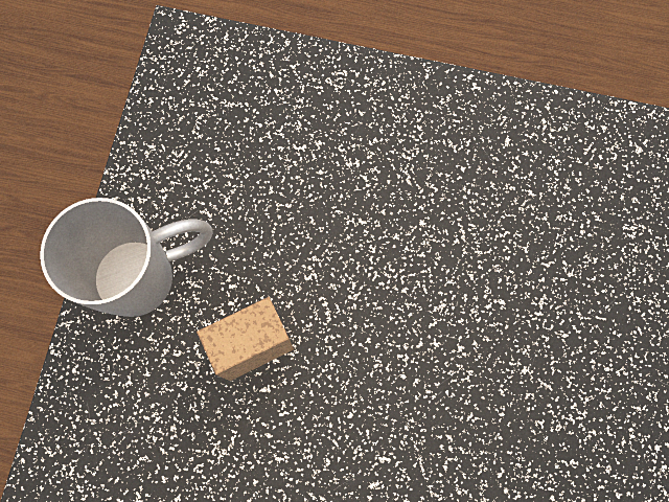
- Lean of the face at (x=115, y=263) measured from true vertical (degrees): 90
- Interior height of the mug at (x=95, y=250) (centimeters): 10.1
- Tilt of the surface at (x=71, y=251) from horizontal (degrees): 87
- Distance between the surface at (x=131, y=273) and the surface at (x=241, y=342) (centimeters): 15.0
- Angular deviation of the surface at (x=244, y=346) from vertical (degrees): 90
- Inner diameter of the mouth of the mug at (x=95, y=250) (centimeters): 7.6
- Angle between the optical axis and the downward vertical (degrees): 14
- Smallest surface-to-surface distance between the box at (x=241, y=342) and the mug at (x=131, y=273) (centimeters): 5.2
